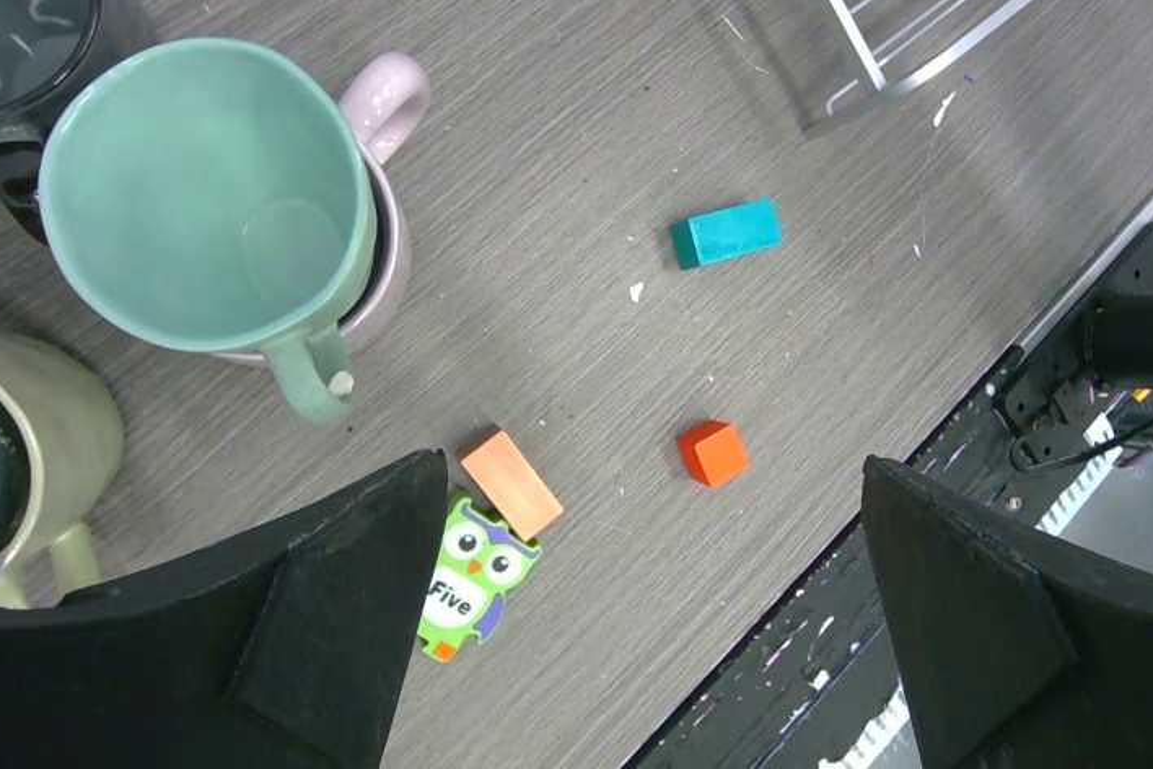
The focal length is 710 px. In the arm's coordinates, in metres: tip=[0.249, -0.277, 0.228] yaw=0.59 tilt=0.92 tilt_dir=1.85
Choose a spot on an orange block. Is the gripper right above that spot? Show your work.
Orange block: pixel (709, 443)
Where the gripper would land: (499, 414)
Offset right in the image ≈ 0.102 m
Offset up in the image ≈ -0.017 m
Image right, in the arm's axes = (cos(yaw), sin(yaw)) = (cos(0.59), sin(0.59)) = (0.831, 0.556)
Image up, in the arm's axes = (-sin(yaw), cos(yaw)) = (-0.556, 0.831)
Move = offset right * image right + offset up * image up = 0.102 * (0.831, 0.556) + (-0.017) * (-0.556, 0.831) = (0.094, 0.043) m
New position = tip + move = (0.249, -0.277) + (0.094, 0.043) = (0.343, -0.234) m
Distance to move = sqrt(0.094^2 + 0.043^2) = 0.103 m
Lined up (within 0.02 m)? 0.103 >= 0.02, so no
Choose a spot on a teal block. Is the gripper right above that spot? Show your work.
Teal block: pixel (718, 235)
Where the gripper would land: (499, 414)
Offset right in the image ≈ 0.105 m
Offset up in the image ≈ 0.090 m
Image right, in the arm's axes = (cos(yaw), sin(yaw)) = (cos(0.59), sin(0.59)) = (0.831, 0.556)
Image up, in the arm's axes = (-sin(yaw), cos(yaw)) = (-0.556, 0.831)
Move = offset right * image right + offset up * image up = 0.105 * (0.831, 0.556) + 0.090 * (-0.556, 0.831) = (0.037, 0.133) m
New position = tip + move = (0.249, -0.277) + (0.037, 0.133) = (0.286, -0.144) m
Distance to move = sqrt(0.037^2 + 0.133^2) = 0.138 m
Lined up (within 0.02 m)? 0.138 >= 0.02, so no
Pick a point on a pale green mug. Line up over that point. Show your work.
Pale green mug: pixel (206, 191)
Where the gripper would land: (499, 414)
Offset right in the image ≈ -0.109 m
Offset up in the image ≈ 0.081 m
Image right, in the arm's axes = (cos(yaw), sin(yaw)) = (cos(0.59), sin(0.59)) = (0.831, 0.556)
Image up, in the arm's axes = (-sin(yaw), cos(yaw)) = (-0.556, 0.831)
Move = offset right * image right + offset up * image up = -0.109 * (0.831, 0.556) + 0.081 * (-0.556, 0.831) = (-0.136, 0.007) m
New position = tip + move = (0.249, -0.277) + (-0.136, 0.007) = (0.113, -0.270) m
Distance to move = sqrt((-0.136)^2 + 0.007^2) = 0.136 m
Lined up before the move (within 0.02 m)? 0.136 >= 0.02, so no
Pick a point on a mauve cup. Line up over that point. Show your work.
Mauve cup: pixel (383, 105)
Where the gripper would land: (499, 414)
Offset right in the image ≈ -0.052 m
Offset up in the image ≈ 0.116 m
Image right, in the arm's axes = (cos(yaw), sin(yaw)) = (cos(0.59), sin(0.59)) = (0.831, 0.556)
Image up, in the arm's axes = (-sin(yaw), cos(yaw)) = (-0.556, 0.831)
Move = offset right * image right + offset up * image up = -0.052 * (0.831, 0.556) + 0.116 * (-0.556, 0.831) = (-0.108, 0.067) m
New position = tip + move = (0.249, -0.277) + (-0.108, 0.067) = (0.141, -0.210) m
Distance to move = sqrt((-0.108)^2 + 0.067^2) = 0.127 m
Lined up before the move (within 0.02 m)? 0.127 >= 0.02, so no
